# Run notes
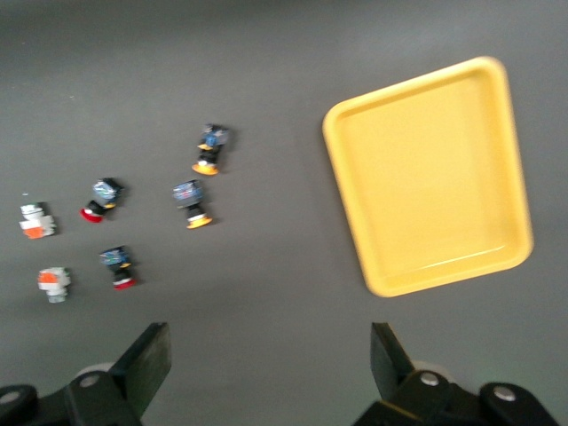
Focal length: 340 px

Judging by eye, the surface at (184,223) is 62 cm from the camera.
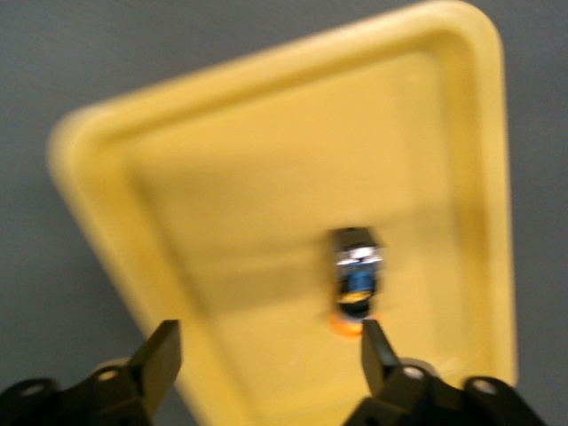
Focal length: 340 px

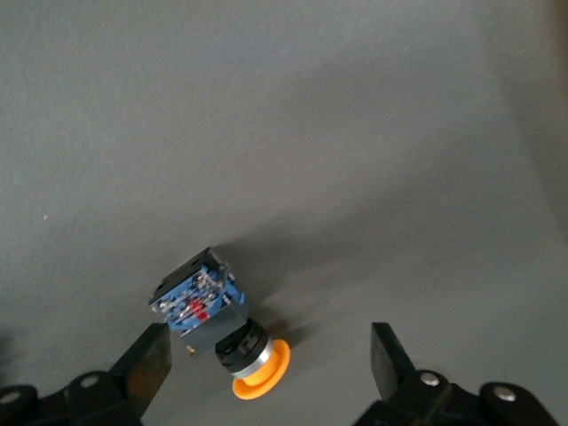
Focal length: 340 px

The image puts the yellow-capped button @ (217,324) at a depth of 18 cm.
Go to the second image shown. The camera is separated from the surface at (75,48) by 21 cm.
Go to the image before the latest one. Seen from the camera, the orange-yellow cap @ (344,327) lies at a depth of 26 cm.
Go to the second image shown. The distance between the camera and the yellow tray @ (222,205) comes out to 25 cm.
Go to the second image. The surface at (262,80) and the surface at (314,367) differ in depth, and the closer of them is the surface at (262,80).
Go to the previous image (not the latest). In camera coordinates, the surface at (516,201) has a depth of 26 cm.
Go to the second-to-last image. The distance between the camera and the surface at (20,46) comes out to 20 cm.
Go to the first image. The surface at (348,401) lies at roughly 69 cm from the camera.
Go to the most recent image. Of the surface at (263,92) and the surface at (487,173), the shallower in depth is the surface at (263,92).
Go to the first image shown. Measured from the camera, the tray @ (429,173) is 55 cm away.
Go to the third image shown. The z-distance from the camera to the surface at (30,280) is 18 cm.
